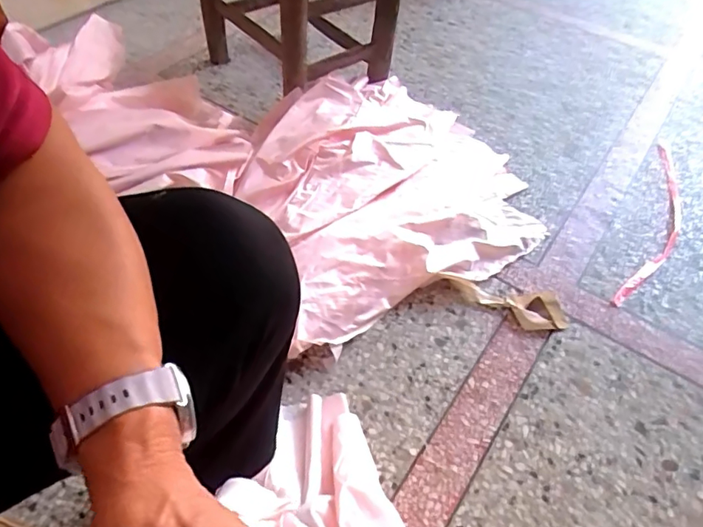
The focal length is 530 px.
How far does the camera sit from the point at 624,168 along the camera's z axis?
101.3 cm

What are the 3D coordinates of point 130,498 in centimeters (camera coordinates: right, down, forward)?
(-8.8, 9.4, 21.6)

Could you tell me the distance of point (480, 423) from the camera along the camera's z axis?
2.302 feet

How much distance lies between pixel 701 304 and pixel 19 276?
90.8 centimetres

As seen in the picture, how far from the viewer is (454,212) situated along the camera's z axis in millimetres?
877

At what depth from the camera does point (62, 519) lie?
0.610 meters

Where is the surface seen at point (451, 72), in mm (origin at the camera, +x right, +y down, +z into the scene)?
(220, -418, 1147)

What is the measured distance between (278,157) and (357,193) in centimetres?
14.4

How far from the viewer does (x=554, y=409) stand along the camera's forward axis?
0.716m

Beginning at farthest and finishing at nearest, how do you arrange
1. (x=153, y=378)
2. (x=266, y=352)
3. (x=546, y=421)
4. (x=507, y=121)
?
1. (x=507, y=121)
2. (x=546, y=421)
3. (x=266, y=352)
4. (x=153, y=378)

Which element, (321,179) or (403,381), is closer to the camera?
(403,381)

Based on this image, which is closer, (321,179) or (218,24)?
(321,179)

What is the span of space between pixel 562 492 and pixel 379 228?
0.432 m

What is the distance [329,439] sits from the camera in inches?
25.48

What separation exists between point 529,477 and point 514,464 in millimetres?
23

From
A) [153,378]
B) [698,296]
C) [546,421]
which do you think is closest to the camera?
[153,378]

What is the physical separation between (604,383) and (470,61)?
770mm

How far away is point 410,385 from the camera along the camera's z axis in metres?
0.734

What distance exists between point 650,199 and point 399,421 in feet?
2.093

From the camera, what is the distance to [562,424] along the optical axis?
70.2 centimetres

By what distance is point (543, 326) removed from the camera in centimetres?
78.5

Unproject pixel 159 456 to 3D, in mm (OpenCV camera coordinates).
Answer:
(-82, 82, 230)

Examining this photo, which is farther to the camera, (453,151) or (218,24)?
(218,24)
